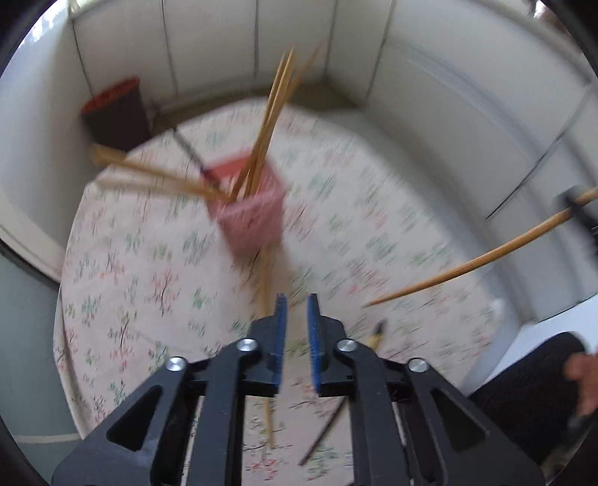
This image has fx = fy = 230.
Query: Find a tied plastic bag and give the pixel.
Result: no tied plastic bag visible
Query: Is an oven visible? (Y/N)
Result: N
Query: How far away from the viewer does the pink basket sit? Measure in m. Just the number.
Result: 0.207
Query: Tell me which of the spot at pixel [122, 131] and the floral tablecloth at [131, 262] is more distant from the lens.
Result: spot at pixel [122, 131]
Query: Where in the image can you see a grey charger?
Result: not in this picture
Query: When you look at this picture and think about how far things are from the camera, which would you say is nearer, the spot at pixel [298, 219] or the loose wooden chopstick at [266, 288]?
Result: loose wooden chopstick at [266, 288]
